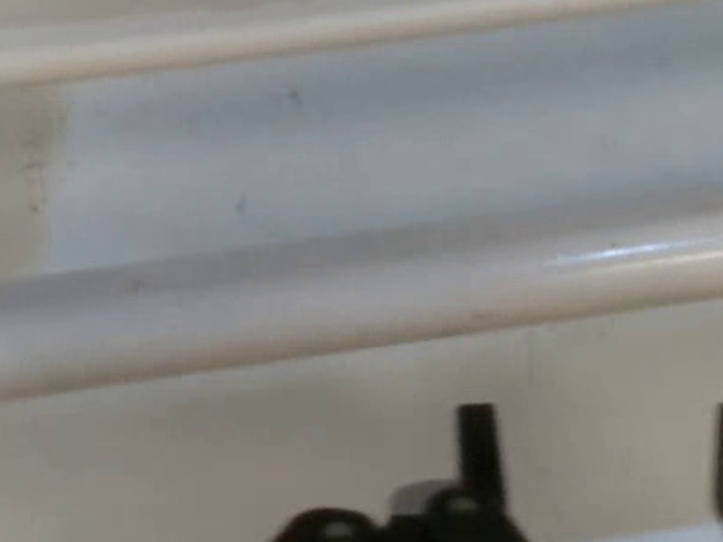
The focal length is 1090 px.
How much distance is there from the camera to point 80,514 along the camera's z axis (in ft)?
0.879

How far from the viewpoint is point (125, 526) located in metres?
0.266

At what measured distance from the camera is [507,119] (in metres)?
0.320

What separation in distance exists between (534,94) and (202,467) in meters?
0.146

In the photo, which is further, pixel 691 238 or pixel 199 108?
pixel 199 108

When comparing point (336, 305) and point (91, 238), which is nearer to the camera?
point (336, 305)

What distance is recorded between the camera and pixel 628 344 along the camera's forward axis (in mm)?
281

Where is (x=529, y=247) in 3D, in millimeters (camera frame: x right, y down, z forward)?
(27, -4, 174)

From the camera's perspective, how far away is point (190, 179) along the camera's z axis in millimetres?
318

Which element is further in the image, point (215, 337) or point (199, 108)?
point (199, 108)

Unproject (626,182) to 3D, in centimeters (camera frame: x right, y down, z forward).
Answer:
(7.5, -2.5, 30.7)

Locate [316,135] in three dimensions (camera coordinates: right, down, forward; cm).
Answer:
(-1.3, -4.0, 32.2)

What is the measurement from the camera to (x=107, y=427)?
0.279m

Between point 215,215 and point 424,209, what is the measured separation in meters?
0.059

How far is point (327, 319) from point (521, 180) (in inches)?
5.84

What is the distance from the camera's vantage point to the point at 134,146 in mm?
325

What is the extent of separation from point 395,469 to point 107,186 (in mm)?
120

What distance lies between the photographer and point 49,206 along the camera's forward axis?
316 millimetres

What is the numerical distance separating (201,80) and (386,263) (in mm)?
180

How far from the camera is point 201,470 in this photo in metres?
0.271

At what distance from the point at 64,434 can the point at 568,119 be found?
6.51 inches
